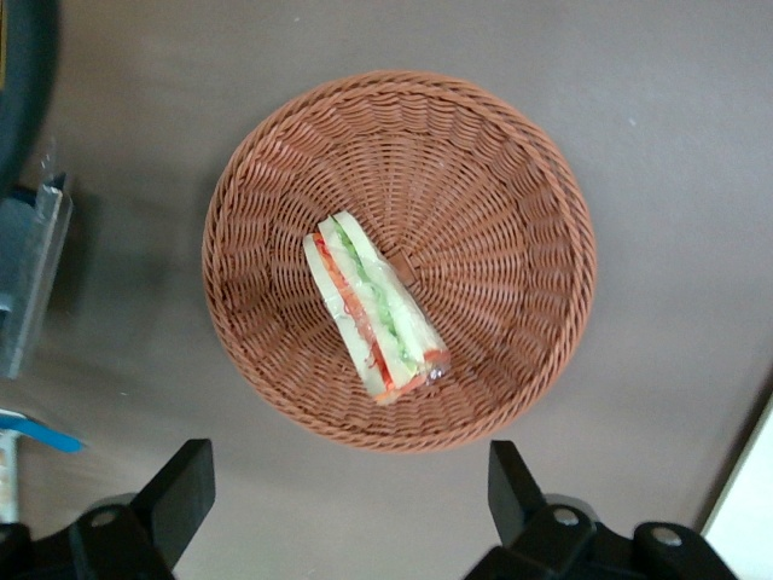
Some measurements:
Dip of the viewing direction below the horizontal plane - 73 degrees
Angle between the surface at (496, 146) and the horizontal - 61 degrees
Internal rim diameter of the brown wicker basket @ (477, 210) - 0.27 m
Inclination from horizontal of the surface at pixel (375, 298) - 45 degrees
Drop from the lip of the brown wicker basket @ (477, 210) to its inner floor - 0.04 m
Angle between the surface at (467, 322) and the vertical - 87 degrees
